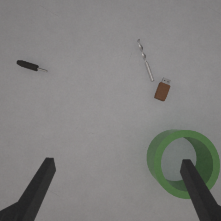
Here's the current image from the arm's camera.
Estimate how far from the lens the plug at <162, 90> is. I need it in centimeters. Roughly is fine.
29 cm
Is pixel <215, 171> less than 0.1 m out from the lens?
no
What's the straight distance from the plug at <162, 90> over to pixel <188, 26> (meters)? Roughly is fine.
0.13 m
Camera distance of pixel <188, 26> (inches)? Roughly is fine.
12 in
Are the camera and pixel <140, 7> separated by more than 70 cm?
no
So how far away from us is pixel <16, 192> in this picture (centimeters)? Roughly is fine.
28 cm
